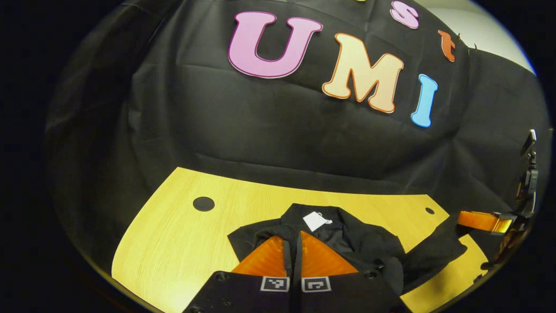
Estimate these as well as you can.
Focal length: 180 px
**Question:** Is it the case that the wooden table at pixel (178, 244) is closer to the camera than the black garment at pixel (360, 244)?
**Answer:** yep

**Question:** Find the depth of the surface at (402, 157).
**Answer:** From where the picture was taken, the surface at (402, 157) is about 62.1 cm away.

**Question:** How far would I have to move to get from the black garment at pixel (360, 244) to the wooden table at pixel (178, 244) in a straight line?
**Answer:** A string stretched from the black garment at pixel (360, 244) to the wooden table at pixel (178, 244) would measure 35.3 cm.

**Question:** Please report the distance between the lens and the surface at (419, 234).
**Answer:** The surface at (419, 234) has a depth from the camera of 31.9 cm.

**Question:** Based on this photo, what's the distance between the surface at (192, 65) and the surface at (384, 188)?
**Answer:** The estimated distance from the surface at (384, 188) to the surface at (192, 65) is 102.2 cm.

